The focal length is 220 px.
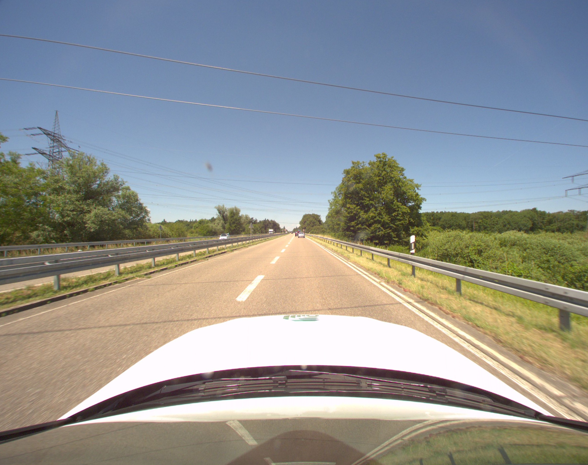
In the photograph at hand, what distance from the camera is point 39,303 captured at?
4.85 metres

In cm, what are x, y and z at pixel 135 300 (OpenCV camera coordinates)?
(-369, 154, 500)

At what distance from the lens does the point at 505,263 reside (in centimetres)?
1393

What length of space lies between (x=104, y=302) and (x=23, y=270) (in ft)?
6.92

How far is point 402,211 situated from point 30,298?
25.2 meters

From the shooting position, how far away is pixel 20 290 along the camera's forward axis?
5.81 metres

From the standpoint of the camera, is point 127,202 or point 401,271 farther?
point 127,202

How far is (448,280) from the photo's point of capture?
6.98m

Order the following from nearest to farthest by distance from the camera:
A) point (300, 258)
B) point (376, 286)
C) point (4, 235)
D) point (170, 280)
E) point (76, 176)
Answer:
point (376, 286) < point (170, 280) < point (300, 258) < point (4, 235) < point (76, 176)

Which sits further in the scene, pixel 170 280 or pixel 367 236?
pixel 367 236

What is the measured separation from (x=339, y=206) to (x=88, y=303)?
30.7 m

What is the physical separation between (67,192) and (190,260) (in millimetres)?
31231

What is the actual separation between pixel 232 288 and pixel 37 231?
101 ft

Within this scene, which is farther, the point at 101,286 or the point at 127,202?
the point at 127,202

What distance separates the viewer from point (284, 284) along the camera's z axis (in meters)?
6.35

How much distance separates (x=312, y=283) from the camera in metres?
6.44

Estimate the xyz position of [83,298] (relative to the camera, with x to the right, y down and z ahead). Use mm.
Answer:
(-5259, 1627, 5394)

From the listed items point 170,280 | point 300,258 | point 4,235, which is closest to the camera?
point 170,280

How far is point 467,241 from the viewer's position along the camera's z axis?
15616 millimetres

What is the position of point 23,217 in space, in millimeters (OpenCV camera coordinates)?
(-28420, -1401, 22795)

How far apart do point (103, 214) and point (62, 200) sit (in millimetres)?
3933

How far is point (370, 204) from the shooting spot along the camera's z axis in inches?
979

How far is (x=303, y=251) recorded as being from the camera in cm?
1692
